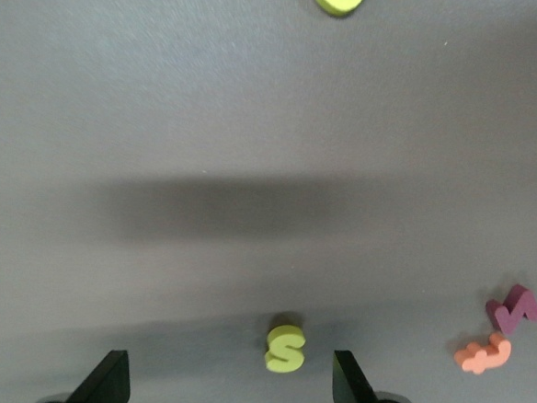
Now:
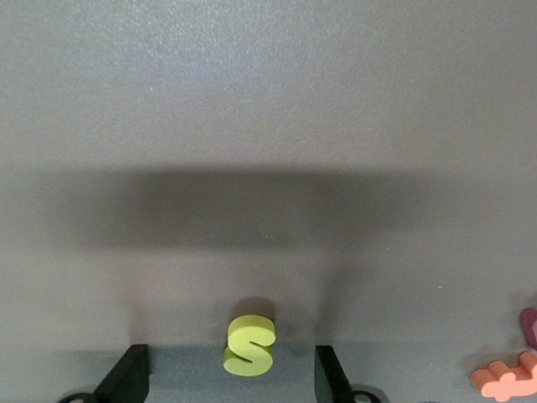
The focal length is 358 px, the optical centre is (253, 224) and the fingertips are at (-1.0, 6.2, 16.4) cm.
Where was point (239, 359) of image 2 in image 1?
[278, 359]
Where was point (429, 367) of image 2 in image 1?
[421, 352]
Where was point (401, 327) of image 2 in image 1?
[397, 323]
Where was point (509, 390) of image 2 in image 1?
[483, 364]
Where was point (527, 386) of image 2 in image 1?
[496, 360]
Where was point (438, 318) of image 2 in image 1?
[424, 314]
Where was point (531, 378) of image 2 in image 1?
[498, 353]
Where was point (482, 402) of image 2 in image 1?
[464, 376]
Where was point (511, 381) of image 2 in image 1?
[484, 356]
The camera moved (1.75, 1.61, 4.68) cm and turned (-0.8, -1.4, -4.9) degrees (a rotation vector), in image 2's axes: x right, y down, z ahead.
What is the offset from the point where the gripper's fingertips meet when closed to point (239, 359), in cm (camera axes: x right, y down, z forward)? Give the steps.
Same point in image 1: (278, 359)
Lens distortion: small
Without the rotation = (278, 359) rotated by (0.8, 1.4, 4.9) degrees = (275, 356)
Shift in x = 275 - 239 = 36 px
Pixels from centre = 275 - 253 = 22 px
Depth = (focal length × move right - pixels from centre × move ahead) / shift = (358 × 1.75 - 22 × 4.68) / 36 = (626.5 - 102.96) / 36 = 523.54 / 36 = 14.5 cm
Right of the camera = (x - centre x) × depth / focal length = (239 - 253) × 14.5 / 358 = -0.6 cm
Down from the camera = (y - centre y) × depth / focal length = (359 - 224) × 14.5 / 358 = 5.5 cm
Offset = (right, down, depth) - fingertips = (-0.6, 5.5, 14.5) - (-1.0, 6.2, 16.4) = (0.4, -0.7, -1.9) cm
Between the fingers? yes
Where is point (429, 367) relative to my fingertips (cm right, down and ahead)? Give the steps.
Same point in image 1: (421, 352)
Lens distortion: small
Without the rotation = (421, 352) rotated by (0.8, 1.4, 4.9) degrees = (419, 362)
Shift in x = 419 - 429 = -10 px
Pixels from centre = 419 - 253 = 166 px
Depth = (focal length × move right - pixels from centre × move ahead) / shift = (358 × 1.75 - 166 × 4.68) / (-10) = (626.5 - 776.88) / (-10) = -150.38 / (-10) = 15.0 cm
Right of the camera = (x - centre x) × depth / focal length = (429 - 253) × 15.0 / 358 = 7.4 cm
Down from the camera = (y - centre y) × depth / focal length = (367 - 224) × 15.0 / 358 = 6.0 cm
Offset = (right, down, depth) - fingertips = (7.4, 6.0, 15.0) - (-1.0, 6.2, 16.4) = (8.4, -0.2, -1.4) cm
Between the fingers? no
